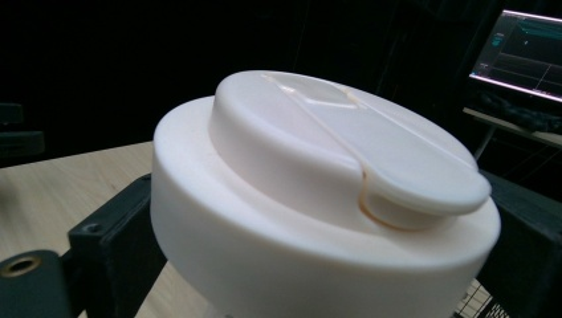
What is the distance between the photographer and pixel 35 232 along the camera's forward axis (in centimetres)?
32.7

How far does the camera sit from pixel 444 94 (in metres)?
1.432

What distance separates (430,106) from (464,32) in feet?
1.199

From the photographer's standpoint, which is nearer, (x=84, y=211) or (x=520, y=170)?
(x=84, y=211)

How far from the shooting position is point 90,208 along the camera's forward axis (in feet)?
1.240

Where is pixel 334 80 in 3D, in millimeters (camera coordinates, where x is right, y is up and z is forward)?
(312, 455, 1635)

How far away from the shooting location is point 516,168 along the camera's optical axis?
1.634m

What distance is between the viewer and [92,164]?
1.522ft

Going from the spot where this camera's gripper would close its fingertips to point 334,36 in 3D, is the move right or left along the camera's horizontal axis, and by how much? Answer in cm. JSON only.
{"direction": "right", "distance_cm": 28.9}

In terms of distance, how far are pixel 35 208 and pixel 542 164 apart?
6.936 feet

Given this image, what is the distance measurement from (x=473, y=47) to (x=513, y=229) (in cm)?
168.4

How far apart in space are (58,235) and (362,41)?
1521mm

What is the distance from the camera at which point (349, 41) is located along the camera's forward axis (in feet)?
5.032

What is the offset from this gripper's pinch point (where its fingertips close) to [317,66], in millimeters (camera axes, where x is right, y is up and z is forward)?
(199, 524, 1477)

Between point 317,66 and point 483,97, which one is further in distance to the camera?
point 317,66

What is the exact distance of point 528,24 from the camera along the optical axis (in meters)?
1.395

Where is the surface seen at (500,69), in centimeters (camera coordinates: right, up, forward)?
(115.6, 47.5, 149.5)

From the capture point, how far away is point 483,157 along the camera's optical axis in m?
1.705

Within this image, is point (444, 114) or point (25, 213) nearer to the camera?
point (25, 213)

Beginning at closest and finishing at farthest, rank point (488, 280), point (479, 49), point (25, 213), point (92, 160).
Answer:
point (488, 280) → point (25, 213) → point (92, 160) → point (479, 49)

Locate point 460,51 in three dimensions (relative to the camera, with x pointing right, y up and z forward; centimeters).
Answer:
(85.5, 51.6, 134.9)

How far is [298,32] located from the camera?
151.2 centimetres

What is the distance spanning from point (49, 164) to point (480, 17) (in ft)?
5.659

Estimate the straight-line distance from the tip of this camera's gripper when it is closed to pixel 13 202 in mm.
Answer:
427

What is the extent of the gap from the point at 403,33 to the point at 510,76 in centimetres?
59.8

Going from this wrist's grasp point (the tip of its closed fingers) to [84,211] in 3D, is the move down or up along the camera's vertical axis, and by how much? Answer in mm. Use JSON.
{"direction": "down", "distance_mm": 58}

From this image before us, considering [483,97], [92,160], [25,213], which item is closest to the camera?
[25,213]
